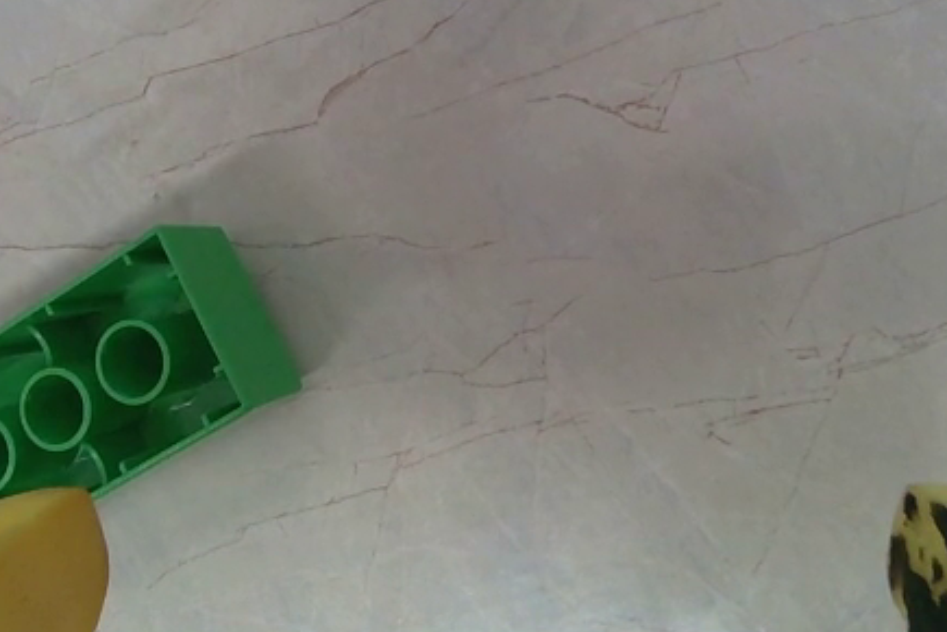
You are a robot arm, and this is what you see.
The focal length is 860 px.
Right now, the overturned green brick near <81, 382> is 8 centimetres from the gripper tips.
